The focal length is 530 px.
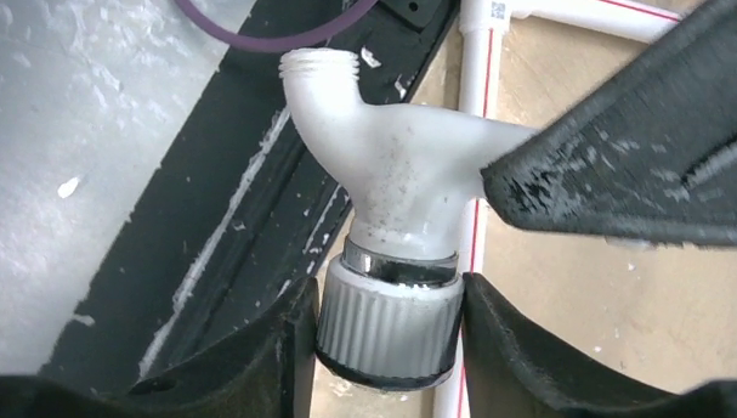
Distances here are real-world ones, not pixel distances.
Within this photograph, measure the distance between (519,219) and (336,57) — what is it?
0.193ft

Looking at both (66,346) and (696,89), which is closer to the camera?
(696,89)

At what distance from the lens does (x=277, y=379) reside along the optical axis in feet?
0.312

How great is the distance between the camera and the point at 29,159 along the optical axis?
289 mm

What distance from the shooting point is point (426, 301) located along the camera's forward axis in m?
0.122

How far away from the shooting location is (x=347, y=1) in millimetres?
331

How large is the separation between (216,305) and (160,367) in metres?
0.047

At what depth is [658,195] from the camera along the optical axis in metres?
0.100

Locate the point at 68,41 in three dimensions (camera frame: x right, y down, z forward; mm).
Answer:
(-161, -89, 293)

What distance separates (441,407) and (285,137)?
8.01 inches

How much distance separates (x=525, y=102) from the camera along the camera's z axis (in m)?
0.377

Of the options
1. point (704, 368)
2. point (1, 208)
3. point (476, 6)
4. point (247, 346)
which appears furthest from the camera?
point (704, 368)

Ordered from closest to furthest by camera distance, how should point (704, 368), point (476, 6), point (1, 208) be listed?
point (1, 208) → point (476, 6) → point (704, 368)

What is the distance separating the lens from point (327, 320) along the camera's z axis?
132mm

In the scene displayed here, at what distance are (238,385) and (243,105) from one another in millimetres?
264

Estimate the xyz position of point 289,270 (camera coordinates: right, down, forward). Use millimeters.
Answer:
(-49, 39, 332)

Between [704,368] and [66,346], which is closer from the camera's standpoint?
[66,346]

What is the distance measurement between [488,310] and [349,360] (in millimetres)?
37

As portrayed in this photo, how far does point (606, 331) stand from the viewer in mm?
404

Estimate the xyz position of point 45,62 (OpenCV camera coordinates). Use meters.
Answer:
(-0.171, -0.077, 0.290)

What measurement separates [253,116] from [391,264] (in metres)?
0.221

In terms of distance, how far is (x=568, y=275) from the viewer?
392 millimetres

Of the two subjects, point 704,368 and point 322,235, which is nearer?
point 322,235
